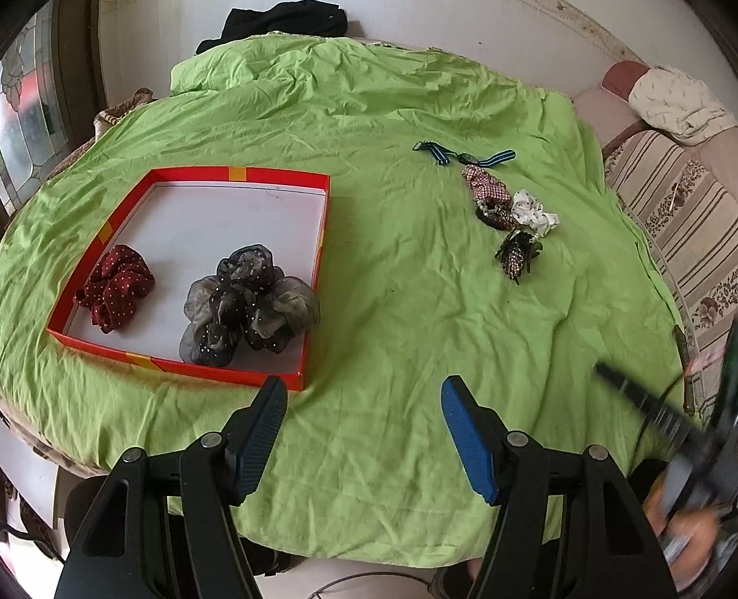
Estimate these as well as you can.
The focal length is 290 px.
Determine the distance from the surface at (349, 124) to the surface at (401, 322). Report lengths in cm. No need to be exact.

44

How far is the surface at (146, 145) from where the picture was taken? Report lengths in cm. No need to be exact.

38

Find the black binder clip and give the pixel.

Black binder clip not visible.

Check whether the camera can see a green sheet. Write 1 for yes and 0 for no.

1

